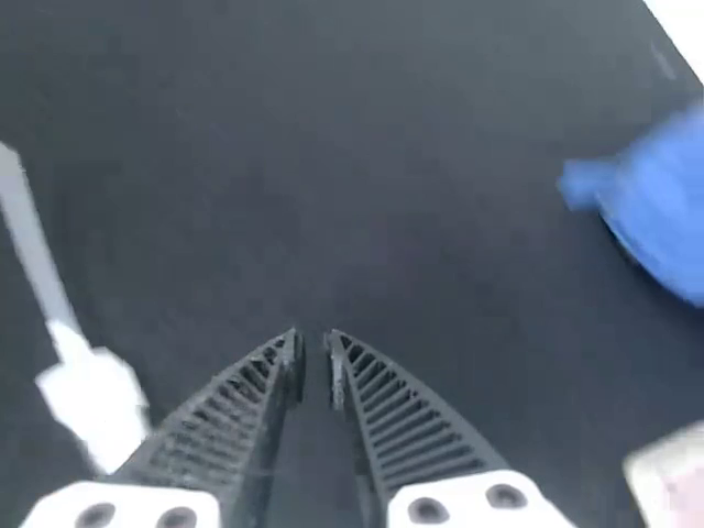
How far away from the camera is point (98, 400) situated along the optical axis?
0.178m

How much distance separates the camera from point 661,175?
0.791ft

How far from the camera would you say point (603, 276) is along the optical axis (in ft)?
0.834

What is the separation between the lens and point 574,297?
0.245 m

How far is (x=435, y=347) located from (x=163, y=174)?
0.140 metres

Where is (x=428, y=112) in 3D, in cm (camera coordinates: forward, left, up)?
(26.7, -4.5, 7.8)

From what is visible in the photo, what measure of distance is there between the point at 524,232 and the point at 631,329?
2.76 inches

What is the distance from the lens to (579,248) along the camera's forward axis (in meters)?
0.257

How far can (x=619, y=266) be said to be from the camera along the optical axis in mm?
259

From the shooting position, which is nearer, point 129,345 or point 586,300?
point 129,345

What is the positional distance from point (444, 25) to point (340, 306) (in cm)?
18.7

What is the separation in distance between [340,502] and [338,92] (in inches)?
7.47

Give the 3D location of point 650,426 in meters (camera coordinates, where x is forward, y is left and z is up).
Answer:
(0.229, -0.140, -0.077)

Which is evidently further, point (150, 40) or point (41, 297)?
point (150, 40)

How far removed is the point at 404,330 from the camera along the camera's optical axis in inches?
8.55

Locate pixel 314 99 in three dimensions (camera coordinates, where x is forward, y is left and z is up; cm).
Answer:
(25.2, 1.6, 8.0)

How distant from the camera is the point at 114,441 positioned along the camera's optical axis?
0.572 ft

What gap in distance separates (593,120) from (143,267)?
260 mm

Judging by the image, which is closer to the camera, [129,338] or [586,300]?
[129,338]

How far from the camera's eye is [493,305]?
23.3 centimetres

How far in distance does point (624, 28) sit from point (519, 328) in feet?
0.780
